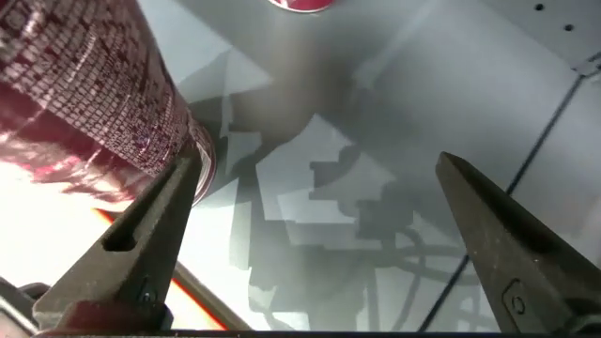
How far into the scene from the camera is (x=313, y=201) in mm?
193

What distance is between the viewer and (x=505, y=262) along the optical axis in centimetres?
8.2

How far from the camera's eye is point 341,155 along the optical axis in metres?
0.204

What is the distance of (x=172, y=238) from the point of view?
0.094 metres

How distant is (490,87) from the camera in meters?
0.236

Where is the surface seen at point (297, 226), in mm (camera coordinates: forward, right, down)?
(187, -1, 35)

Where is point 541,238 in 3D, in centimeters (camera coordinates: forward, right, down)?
(8.0, 6.4, 1.8)

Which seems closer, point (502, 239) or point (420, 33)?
point (502, 239)

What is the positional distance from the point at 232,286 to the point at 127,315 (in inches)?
4.52

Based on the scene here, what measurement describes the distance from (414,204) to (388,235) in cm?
2.8

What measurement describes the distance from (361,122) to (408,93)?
0.045 m

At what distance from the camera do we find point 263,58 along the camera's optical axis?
0.219m

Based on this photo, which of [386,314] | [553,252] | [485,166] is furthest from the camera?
[485,166]

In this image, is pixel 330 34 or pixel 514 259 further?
pixel 330 34

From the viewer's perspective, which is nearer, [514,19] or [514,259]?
[514,259]

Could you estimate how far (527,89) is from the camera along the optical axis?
23.9cm

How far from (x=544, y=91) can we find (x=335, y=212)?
7.86 inches

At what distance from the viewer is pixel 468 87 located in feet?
0.764

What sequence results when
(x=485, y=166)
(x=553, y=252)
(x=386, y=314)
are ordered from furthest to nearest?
(x=485, y=166), (x=386, y=314), (x=553, y=252)

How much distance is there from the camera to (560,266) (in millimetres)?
72

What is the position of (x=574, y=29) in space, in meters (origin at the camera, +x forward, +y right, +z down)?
(0.224, 0.203, -0.105)

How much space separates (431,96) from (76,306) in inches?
9.18

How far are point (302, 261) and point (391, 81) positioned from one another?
0.143 meters
